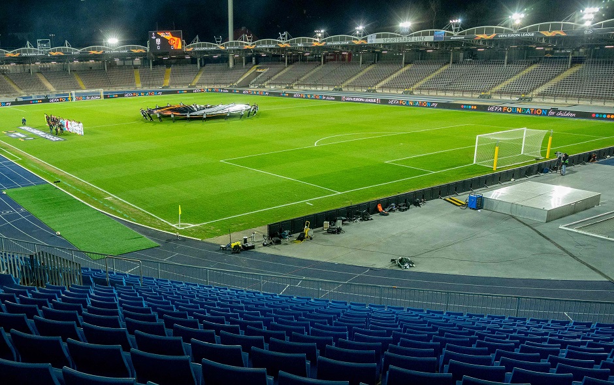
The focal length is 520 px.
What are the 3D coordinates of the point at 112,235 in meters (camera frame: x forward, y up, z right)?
(25.30, -2.08, -9.39)

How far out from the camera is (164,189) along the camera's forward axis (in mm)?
33281

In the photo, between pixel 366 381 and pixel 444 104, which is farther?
pixel 444 104

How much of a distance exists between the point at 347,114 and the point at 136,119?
88.6 feet

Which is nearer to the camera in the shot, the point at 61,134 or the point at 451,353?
the point at 451,353

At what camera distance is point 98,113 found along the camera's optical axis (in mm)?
71750

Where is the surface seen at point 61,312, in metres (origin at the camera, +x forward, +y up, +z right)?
(8.27, -1.90, -3.88)

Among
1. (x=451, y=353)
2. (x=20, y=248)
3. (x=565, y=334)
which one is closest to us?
(x=451, y=353)

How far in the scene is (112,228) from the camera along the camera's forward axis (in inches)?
1037

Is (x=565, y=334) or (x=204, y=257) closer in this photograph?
(x=565, y=334)

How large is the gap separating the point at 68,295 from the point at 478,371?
27.6 ft

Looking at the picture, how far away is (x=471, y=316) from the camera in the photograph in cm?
1499

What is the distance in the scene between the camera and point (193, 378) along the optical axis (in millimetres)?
5918

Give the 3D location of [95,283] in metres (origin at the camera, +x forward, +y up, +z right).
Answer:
(15.66, -2.72, -6.34)

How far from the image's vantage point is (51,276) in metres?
15.4

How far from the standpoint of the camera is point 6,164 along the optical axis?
40.6 meters

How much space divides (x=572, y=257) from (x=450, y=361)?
1814 cm

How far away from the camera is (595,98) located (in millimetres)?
75000

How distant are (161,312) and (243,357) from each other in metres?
3.55

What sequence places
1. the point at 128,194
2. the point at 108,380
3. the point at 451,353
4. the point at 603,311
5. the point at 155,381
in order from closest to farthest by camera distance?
the point at 108,380
the point at 155,381
the point at 451,353
the point at 603,311
the point at 128,194

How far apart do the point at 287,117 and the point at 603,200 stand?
141ft

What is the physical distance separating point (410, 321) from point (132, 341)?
6.86 meters

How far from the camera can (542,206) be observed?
27.5 meters
